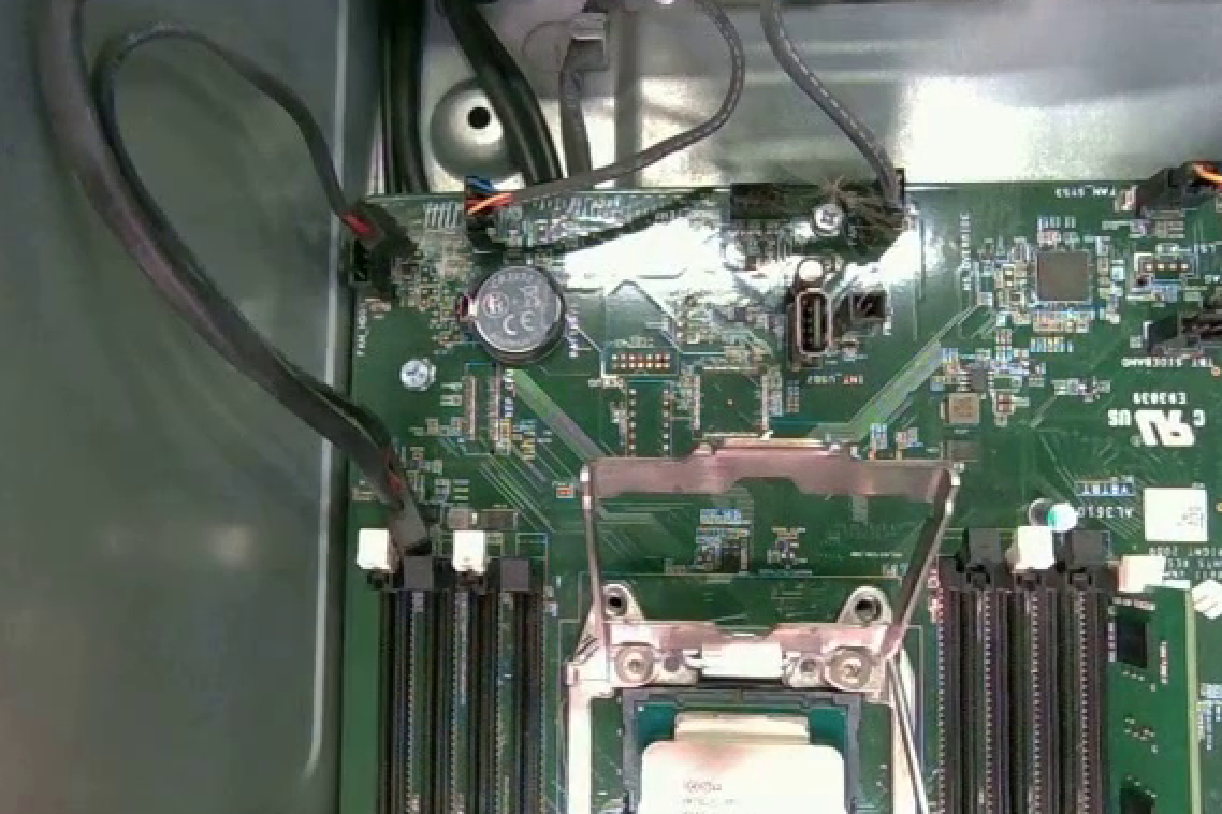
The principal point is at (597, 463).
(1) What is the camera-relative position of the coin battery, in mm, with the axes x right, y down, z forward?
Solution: (-19, -34, 190)
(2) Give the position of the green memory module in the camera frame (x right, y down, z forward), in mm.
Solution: (112, 70, 176)
